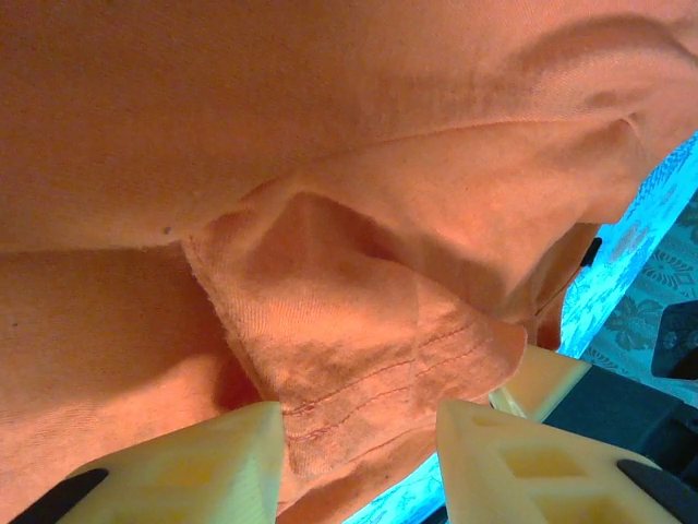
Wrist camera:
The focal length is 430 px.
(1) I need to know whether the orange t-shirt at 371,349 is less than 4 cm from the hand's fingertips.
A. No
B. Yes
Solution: B
